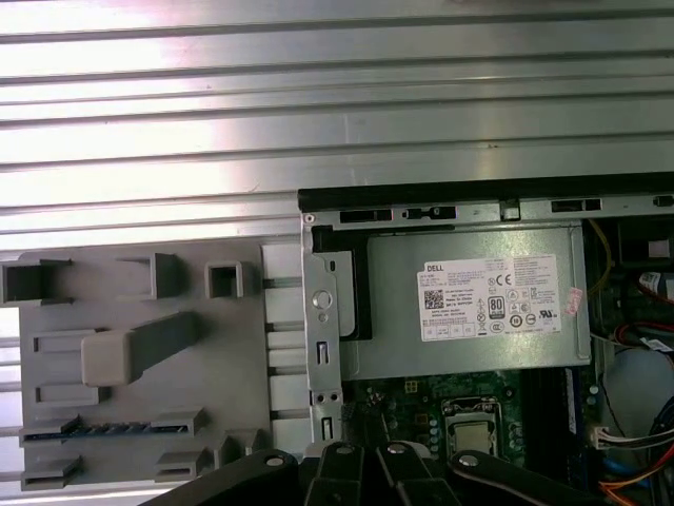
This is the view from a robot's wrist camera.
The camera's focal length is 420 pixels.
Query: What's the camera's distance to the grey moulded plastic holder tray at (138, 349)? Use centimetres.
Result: 24.8 centimetres
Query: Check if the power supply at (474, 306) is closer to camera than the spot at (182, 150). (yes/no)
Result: yes
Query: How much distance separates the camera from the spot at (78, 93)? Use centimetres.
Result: 38.3 centimetres
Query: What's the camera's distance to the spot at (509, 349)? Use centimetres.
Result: 22.5 centimetres
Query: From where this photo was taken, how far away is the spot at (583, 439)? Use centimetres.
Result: 33.8 centimetres
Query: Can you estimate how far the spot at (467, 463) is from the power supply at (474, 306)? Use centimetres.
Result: 12.7 centimetres
